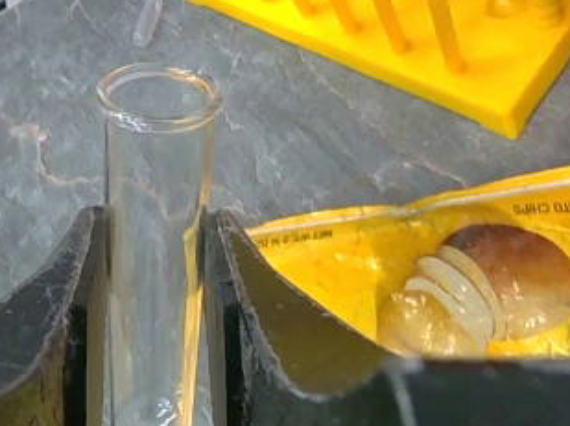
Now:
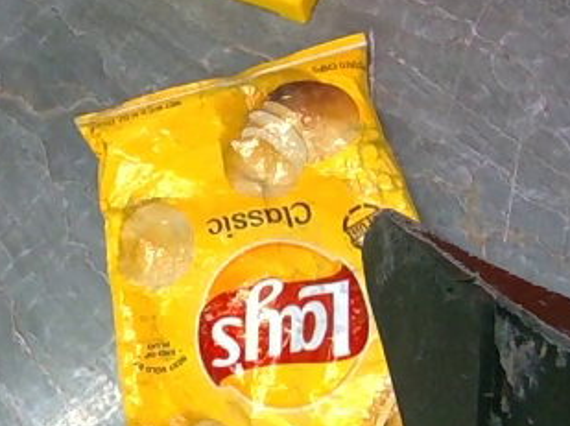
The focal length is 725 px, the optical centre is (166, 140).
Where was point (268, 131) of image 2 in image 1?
[442, 288]
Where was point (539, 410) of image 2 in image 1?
on the gripper
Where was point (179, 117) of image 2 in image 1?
[328, 252]
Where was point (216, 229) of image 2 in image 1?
hidden
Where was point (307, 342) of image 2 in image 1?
out of view
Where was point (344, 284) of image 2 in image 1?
out of view
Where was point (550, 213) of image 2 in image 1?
out of view
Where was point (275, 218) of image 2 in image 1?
hidden
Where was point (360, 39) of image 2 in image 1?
out of view
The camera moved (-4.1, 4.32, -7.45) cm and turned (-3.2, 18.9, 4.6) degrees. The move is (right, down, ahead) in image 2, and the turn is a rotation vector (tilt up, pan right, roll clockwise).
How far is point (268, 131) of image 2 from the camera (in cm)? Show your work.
Same point in image 1: (442, 288)
Lens distortion: small
Without the rotation = (442, 288) rotated by (3.2, -18.9, -4.6) degrees = (198, 226)
Shift in y = 226 - 131 = 95 px
Pixels from centre = 226 - 140 = 86 px
Depth = (focal length * move down - pixels from centre * move ahead) / shift = (725 * 4.32 - 86 * (-7.45)) / 95 = (3132 - (-640.7)) / 95 = 3772.7 / 95 = 39.7 cm
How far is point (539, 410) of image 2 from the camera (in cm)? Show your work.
Same point in image 1: it moves with the camera, so can't triangulate
Estimated depth ~ 8.1 cm
